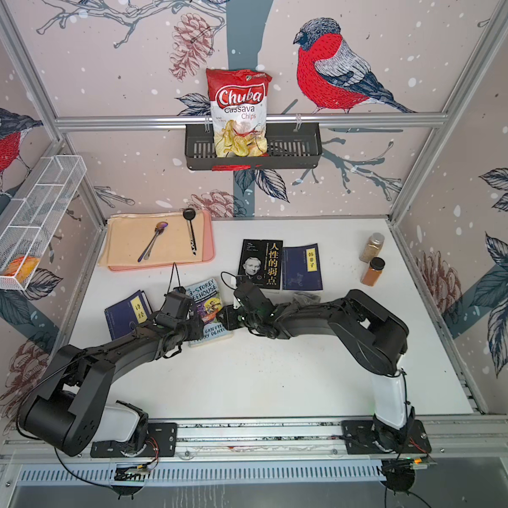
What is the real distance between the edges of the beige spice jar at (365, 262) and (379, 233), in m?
0.114
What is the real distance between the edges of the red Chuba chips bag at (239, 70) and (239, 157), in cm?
22.8
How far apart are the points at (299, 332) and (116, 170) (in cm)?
85.5
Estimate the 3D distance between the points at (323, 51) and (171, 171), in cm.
60.3
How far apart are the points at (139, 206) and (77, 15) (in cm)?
63.0
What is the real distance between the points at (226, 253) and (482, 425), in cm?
85.6
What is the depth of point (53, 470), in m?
0.715
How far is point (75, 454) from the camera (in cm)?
42.9
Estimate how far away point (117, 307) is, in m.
0.962
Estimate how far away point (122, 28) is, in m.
0.783
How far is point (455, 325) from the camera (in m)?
0.958
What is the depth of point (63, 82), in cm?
87.6
